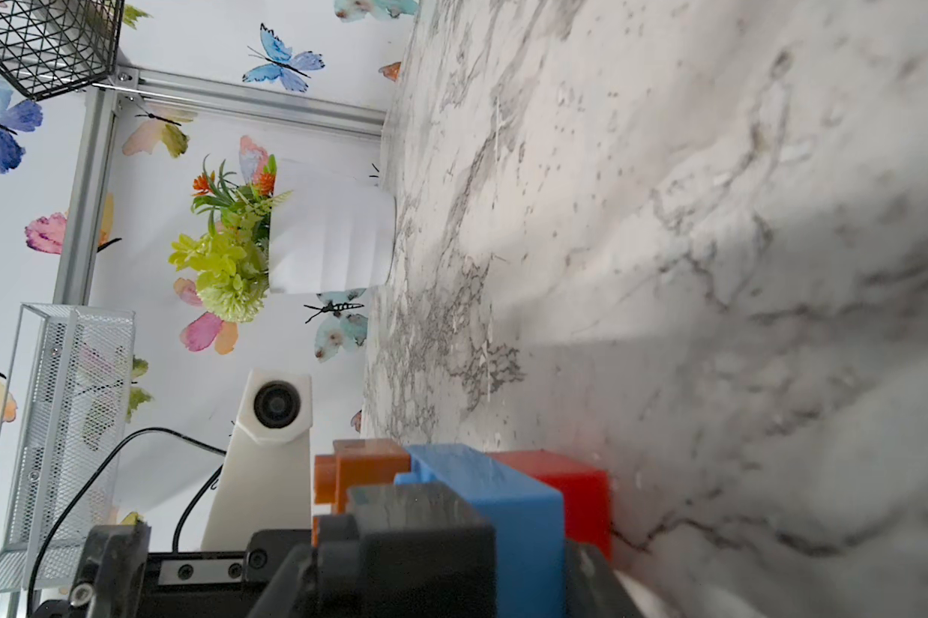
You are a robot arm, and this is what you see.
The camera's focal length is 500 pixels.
Q: how far are the fingertips from the glossy square black brick at (418, 592)? Answer: about 3.1 cm
